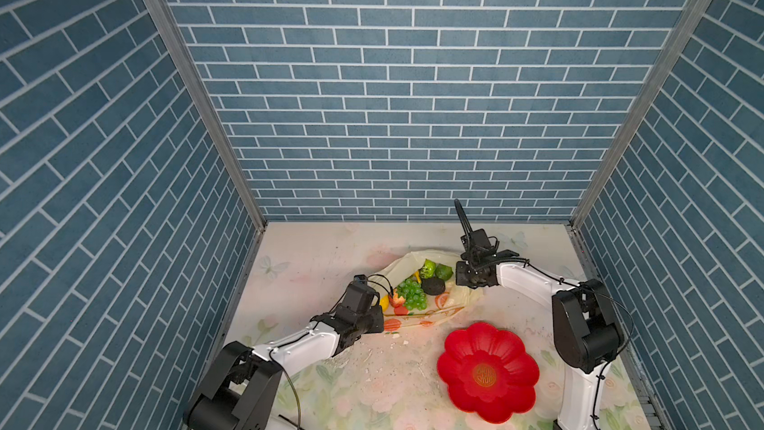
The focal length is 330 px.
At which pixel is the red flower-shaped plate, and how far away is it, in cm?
(487, 371), 88.0 cm
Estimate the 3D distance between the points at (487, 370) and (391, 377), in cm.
25.8
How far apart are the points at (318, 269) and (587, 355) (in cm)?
81.9
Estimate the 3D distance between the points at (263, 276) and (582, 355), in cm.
93.4
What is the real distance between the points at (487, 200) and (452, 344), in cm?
55.9
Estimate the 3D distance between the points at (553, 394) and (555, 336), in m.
0.368
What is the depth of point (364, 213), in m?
1.243
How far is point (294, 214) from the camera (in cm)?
124.9
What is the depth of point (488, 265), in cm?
72.5
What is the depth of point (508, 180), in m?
1.126
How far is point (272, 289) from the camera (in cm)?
105.8
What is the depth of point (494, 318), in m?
0.987
